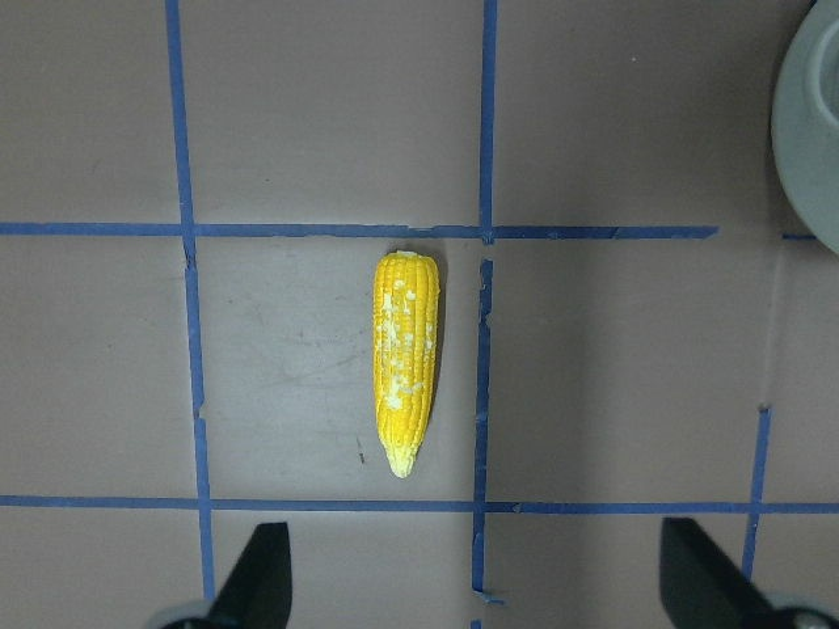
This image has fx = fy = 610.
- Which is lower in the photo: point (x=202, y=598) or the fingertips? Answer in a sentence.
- In the photo, point (x=202, y=598) appears lower than the fingertips.
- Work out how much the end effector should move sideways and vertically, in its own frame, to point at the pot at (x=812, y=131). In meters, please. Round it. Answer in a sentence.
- The alignment correction needed for the pot at (x=812, y=131) in gripper coordinates is 0.26 m right and 0.16 m up.
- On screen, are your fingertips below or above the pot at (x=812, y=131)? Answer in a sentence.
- In the picture, the fingertips are below the pot at (x=812, y=131).
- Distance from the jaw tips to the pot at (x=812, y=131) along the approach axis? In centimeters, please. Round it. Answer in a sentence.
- Along the gripper's pointing direction, the pot at (x=812, y=131) lies ahead of the fingertips by 29 cm.
